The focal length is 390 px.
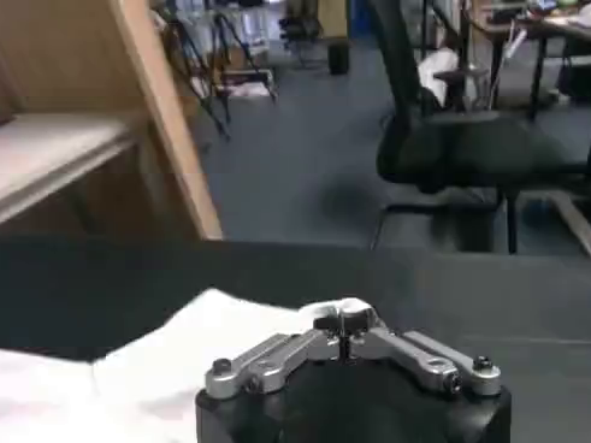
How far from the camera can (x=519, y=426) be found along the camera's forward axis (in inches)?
8.77

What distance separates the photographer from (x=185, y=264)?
42.3 centimetres

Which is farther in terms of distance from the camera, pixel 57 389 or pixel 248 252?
pixel 248 252

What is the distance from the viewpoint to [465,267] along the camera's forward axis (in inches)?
13.64

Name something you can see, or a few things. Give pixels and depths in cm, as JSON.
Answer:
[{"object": "T-shirt", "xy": [114, 373], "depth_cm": 29.7}]

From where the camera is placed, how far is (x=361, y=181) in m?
2.506

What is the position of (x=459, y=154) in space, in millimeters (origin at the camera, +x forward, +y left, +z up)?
(1335, -572, 233)

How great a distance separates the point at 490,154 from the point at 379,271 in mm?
1211

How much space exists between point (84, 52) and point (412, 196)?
1.697 m

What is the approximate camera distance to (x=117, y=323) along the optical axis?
0.360 metres

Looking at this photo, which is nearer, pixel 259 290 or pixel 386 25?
pixel 259 290

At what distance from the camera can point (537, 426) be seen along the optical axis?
220 millimetres

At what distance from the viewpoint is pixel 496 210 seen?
6.415 ft

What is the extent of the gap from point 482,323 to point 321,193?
2.164m

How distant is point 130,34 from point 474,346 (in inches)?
34.65

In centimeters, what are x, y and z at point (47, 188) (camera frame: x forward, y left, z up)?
(82.2, 50.0, 6.7)

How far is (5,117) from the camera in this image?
50.47 inches

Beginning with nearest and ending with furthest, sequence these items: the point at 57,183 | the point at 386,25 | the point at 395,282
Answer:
the point at 395,282, the point at 57,183, the point at 386,25
